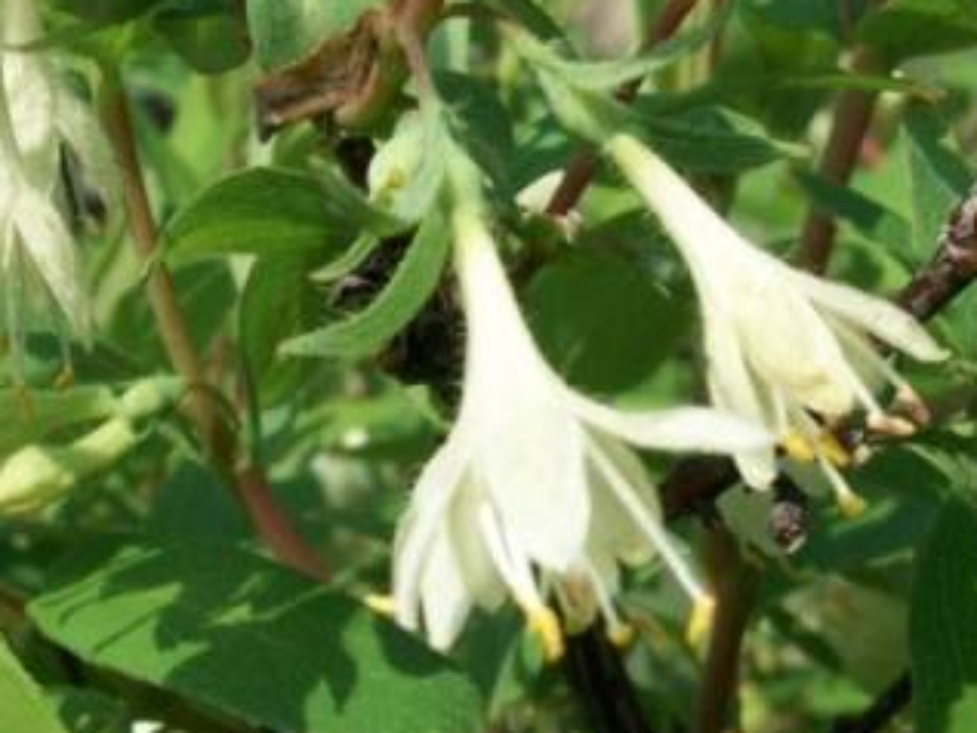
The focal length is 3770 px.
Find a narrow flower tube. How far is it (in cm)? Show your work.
Location: (537, 478)
Endpoints: (473, 207), (547, 651)
Size in pixels = √((547 − 473)² + (651 − 207)²) = 450 px
Actual size ≈ 1.8 cm
Distance from the camera = focal length × actual size ÷ size in pixels = 3770 × 1.8 ÷ 450 = 15.1 cm
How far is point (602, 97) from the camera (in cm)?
16.0
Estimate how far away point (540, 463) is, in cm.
15.3
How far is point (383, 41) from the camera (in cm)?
16.1
